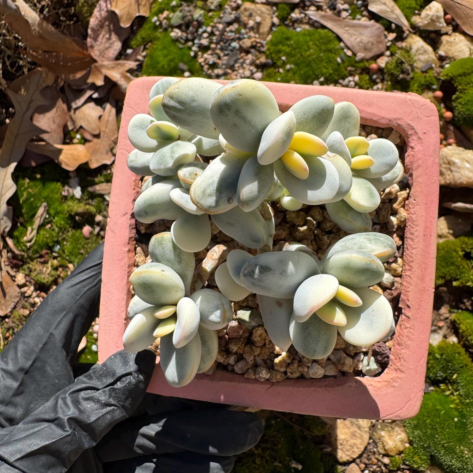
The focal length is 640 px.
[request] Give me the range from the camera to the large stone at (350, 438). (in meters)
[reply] 0.327 m.
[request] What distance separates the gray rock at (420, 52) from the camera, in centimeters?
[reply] 32.4 cm.
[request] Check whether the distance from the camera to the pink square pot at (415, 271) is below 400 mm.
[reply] Yep.
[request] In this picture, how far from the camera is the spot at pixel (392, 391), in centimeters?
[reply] 24.8 cm.
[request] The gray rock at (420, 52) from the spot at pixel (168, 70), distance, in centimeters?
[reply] 13.0 cm.
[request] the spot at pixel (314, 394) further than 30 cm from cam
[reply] Nope.
